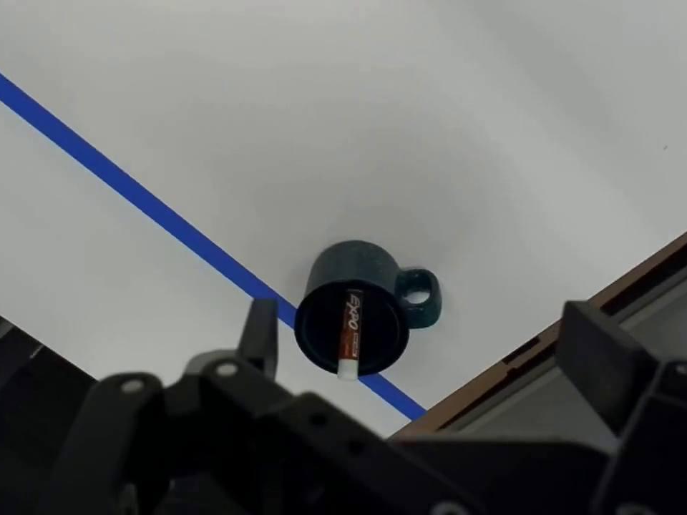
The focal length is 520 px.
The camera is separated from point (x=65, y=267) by 56.3 cm.
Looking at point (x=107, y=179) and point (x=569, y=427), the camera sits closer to point (x=107, y=179).
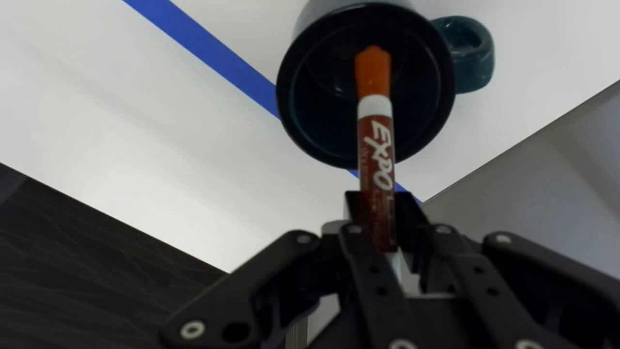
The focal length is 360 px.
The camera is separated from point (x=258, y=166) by 35.2 cm.
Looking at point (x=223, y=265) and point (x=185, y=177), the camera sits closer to point (x=185, y=177).
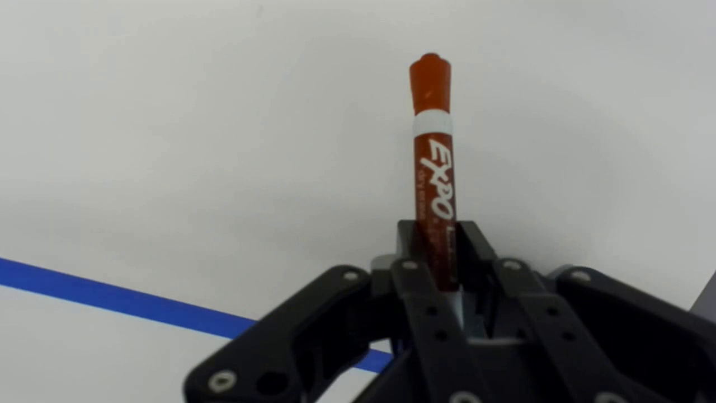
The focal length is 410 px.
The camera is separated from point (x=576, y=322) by 9.4 cm.
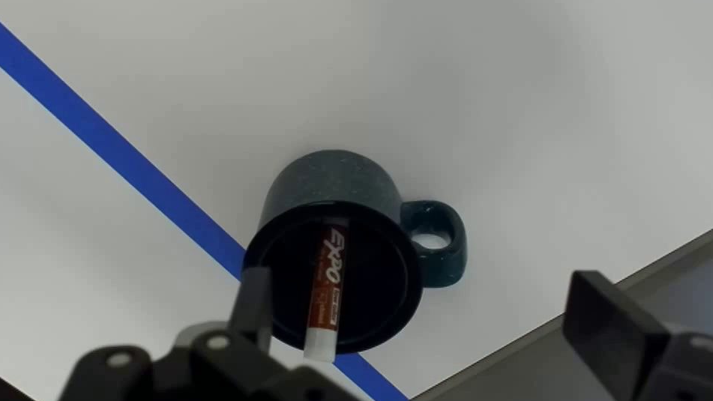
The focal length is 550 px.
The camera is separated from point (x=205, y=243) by 39.4 cm.
